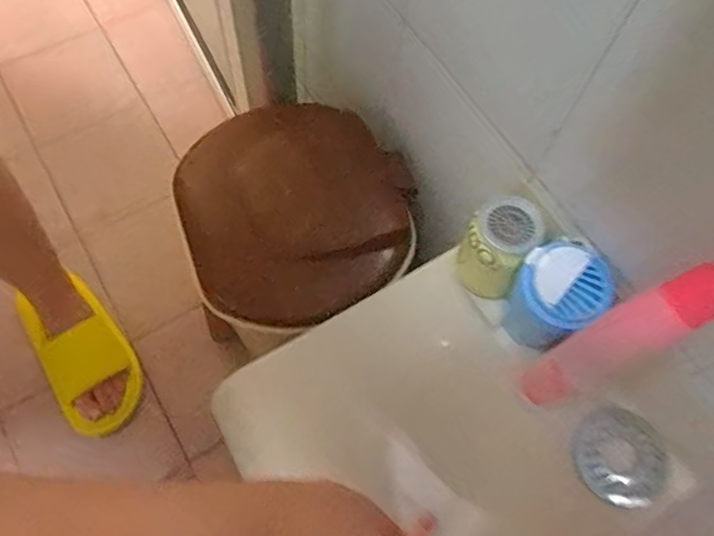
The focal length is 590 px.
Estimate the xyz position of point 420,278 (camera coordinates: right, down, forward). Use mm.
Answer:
(63, 10, 582)

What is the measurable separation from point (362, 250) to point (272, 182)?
13.6 centimetres

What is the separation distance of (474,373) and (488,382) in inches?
0.60

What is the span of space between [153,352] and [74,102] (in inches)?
20.70

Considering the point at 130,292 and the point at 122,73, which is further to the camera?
the point at 122,73

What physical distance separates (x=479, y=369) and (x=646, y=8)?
12.52 inches

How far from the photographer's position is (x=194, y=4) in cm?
113.1

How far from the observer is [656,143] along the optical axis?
402 mm

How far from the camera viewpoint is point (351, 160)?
67.4 centimetres

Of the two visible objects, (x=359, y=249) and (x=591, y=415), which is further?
(x=359, y=249)

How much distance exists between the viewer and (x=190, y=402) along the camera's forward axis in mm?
888

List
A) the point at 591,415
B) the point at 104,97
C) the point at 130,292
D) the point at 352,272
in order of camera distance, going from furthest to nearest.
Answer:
1. the point at 104,97
2. the point at 130,292
3. the point at 352,272
4. the point at 591,415

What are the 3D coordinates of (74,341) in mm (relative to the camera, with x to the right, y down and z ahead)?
(-410, 106, 849)

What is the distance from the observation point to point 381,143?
67.7cm

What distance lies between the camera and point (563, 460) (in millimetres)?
511

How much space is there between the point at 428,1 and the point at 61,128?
0.815 metres

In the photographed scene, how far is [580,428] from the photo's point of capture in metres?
0.521

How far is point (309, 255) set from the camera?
0.642m

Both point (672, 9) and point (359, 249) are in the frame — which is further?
point (359, 249)

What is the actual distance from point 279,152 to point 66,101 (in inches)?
25.35

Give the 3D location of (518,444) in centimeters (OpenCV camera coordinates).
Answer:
(14.1, 15.4, 51.2)

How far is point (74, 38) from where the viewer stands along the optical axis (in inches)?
46.04

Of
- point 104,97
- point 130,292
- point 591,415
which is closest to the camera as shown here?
point 591,415
